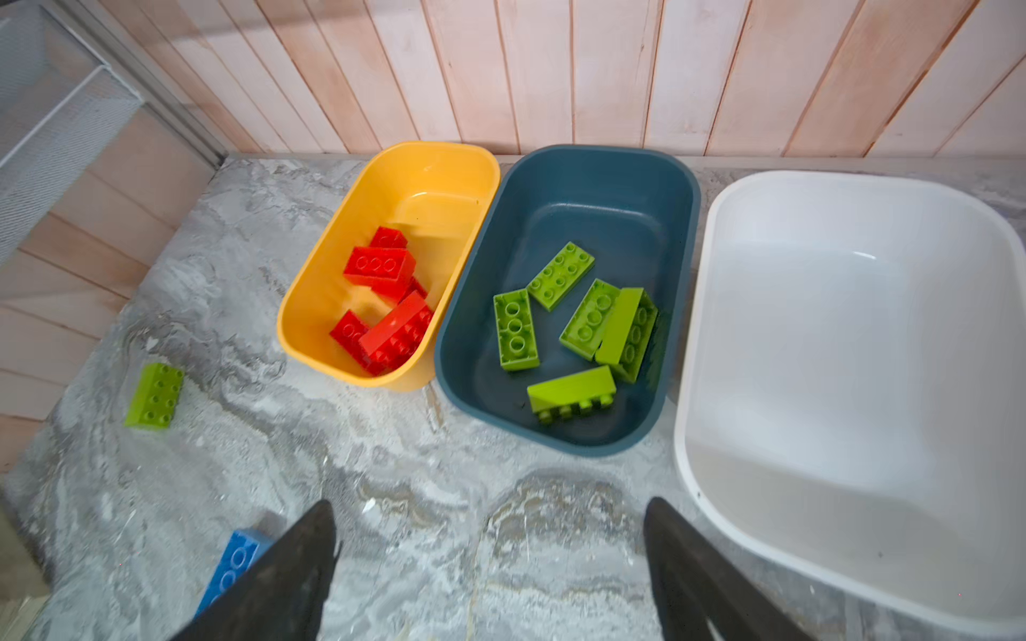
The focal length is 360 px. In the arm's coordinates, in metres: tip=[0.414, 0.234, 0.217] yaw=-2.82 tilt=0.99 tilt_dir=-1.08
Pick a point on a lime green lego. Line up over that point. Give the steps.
Lime green lego: pixel (572, 263)
Going straight down, the gripper lands at: (564, 527)
Error right in the picture ~ 0.027 m
Error up in the picture ~ 0.206 m
Picture right, in the arm's axes = (cos(yaw), sin(yaw)) = (cos(-2.82), sin(-2.82)) = (-0.949, -0.316)
Picture up, in the arm's axes = (-sin(yaw), cos(yaw)) = (0.316, -0.949)
Move = error right * picture right + error up * picture up = 0.027 * (-0.949, -0.316) + 0.206 * (0.316, -0.949) = (0.039, -0.204) m
Target = tip + move = (0.414, 0.234) + (0.039, -0.204) = (0.453, 0.030) m
Distance to move = sqrt(0.039**2 + (-0.204)**2) = 0.208 m
Lined up already (within 0.02 m)? 0.208 >= 0.02, so no
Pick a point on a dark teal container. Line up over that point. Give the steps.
Dark teal container: pixel (611, 198)
Going straight down, the gripper lands at: (564, 527)
Error right in the picture ~ 0.074 m
Error up in the picture ~ 0.272 m
Picture right, in the arm's axes = (cos(yaw), sin(yaw)) = (cos(-2.82), sin(-2.82)) = (-0.949, -0.316)
Picture up, in the arm's axes = (-sin(yaw), cos(yaw)) = (0.316, -0.949)
Move = error right * picture right + error up * picture up = 0.074 * (-0.949, -0.316) + 0.272 * (0.316, -0.949) = (0.016, -0.282) m
Target = tip + move = (0.414, 0.234) + (0.016, -0.282) = (0.430, -0.048) m
Distance to move = sqrt(0.016**2 + (-0.282)**2) = 0.282 m
Lined up already (within 0.02 m)? 0.282 >= 0.02, so no
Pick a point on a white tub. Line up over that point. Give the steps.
White tub: pixel (849, 439)
Going straight down, the gripper lands at: (564, 527)
Error right in the picture ~ 0.199 m
Error up in the picture ~ 0.051 m
Picture right, in the arm's axes = (cos(yaw), sin(yaw)) = (cos(-2.82), sin(-2.82)) = (-0.949, -0.316)
Picture up, in the arm's axes = (-sin(yaw), cos(yaw)) = (0.316, -0.949)
Move = error right * picture right + error up * picture up = 0.199 * (-0.949, -0.316) + 0.051 * (0.316, -0.949) = (-0.173, -0.111) m
Target = tip + move = (0.414, 0.234) + (-0.173, -0.111) = (0.241, 0.123) m
Distance to move = sqrt((-0.173)**2 + (-0.111)**2) = 0.206 m
Lined up already (within 0.02 m)? 0.206 >= 0.02, so no
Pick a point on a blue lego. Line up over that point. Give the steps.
Blue lego: pixel (247, 544)
Going straight down, the gripper lands at: (564, 527)
Error right in the picture ~ -0.263 m
Error up in the picture ~ -0.014 m
Picture right, in the arm's axes = (cos(yaw), sin(yaw)) = (cos(-2.82), sin(-2.82)) = (-0.949, -0.316)
Picture up, in the arm's axes = (-sin(yaw), cos(yaw)) = (0.316, -0.949)
Move = error right * picture right + error up * picture up = -0.263 * (-0.949, -0.316) + (-0.014) * (0.316, -0.949) = (0.245, 0.096) m
Target = tip + move = (0.414, 0.234) + (0.245, 0.096) = (0.659, 0.330) m
Distance to move = sqrt(0.245**2 + 0.096**2) = 0.263 m
Lined up already (within 0.02 m)? 0.263 >= 0.02, so no
